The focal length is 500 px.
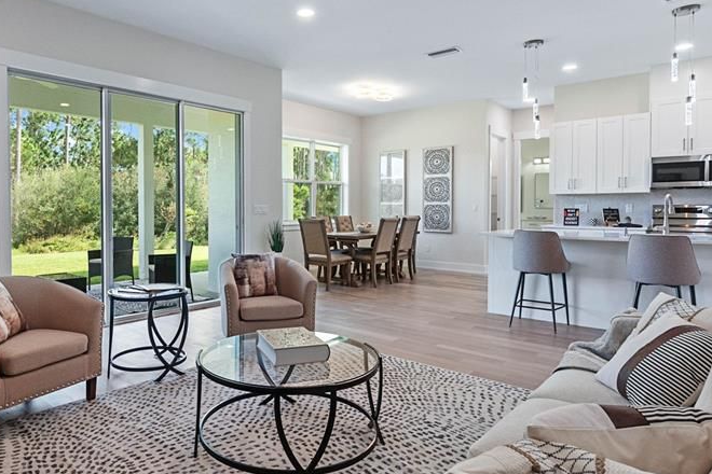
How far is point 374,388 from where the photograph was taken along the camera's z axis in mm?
3273

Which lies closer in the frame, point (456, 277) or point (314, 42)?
point (314, 42)

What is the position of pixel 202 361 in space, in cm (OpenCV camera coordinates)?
(-74, 59, 232)

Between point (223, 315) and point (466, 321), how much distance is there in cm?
263

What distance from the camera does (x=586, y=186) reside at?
7432mm

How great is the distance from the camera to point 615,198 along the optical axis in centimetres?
750

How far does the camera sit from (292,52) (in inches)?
226

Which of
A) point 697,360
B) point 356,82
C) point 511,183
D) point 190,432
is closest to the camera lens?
point 697,360

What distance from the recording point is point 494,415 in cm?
293

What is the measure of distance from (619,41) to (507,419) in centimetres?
531

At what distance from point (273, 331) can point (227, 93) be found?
3893 mm

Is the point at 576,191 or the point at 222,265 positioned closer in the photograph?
the point at 222,265

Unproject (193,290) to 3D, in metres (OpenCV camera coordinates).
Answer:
(-1.86, 0.60, 5.47)

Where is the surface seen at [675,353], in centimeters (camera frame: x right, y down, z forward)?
(111, 41, 199)

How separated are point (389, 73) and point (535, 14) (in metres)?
2.35

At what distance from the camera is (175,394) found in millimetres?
2967

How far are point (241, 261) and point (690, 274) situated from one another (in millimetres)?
3452

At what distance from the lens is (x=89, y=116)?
4.37 metres

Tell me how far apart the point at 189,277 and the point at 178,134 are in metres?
1.59

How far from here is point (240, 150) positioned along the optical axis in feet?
19.4

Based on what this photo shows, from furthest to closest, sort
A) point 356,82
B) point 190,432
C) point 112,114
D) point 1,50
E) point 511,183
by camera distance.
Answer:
point 511,183 → point 356,82 → point 112,114 → point 1,50 → point 190,432

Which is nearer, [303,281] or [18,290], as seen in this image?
[18,290]

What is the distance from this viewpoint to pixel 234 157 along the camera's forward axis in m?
5.89
